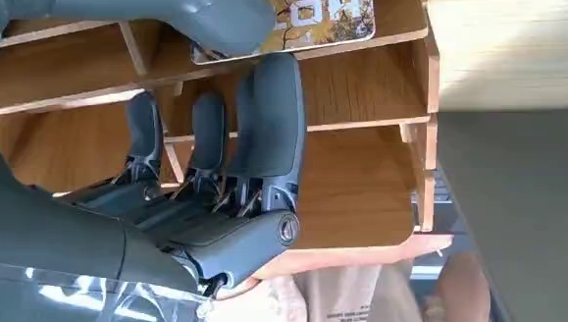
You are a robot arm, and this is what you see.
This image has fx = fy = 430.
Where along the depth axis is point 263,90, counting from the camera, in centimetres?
approximately 13.1 centimetres

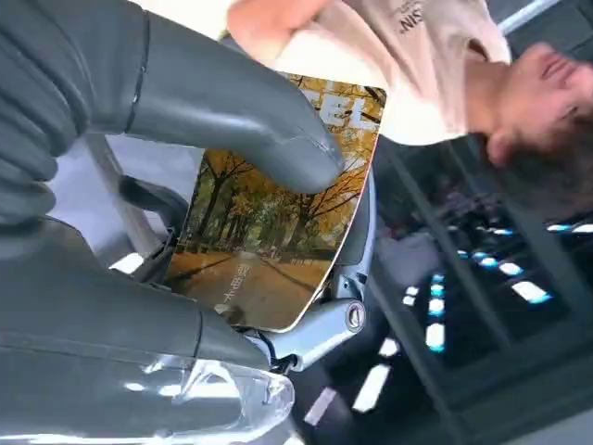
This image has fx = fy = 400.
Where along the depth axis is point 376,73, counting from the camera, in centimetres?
approximately 57.0 centimetres

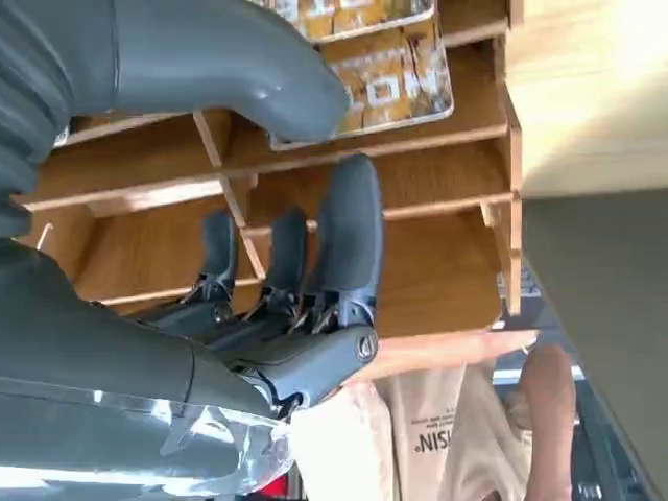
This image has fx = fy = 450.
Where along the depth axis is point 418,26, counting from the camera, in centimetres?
approximately 13.7 centimetres

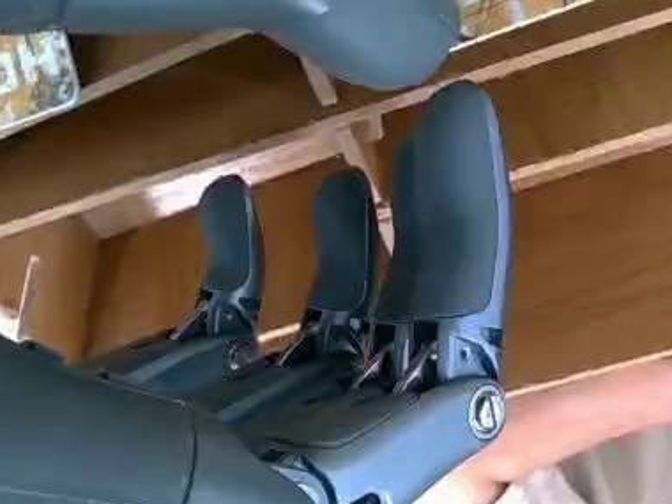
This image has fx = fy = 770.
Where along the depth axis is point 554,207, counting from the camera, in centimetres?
approximately 22.3 centimetres

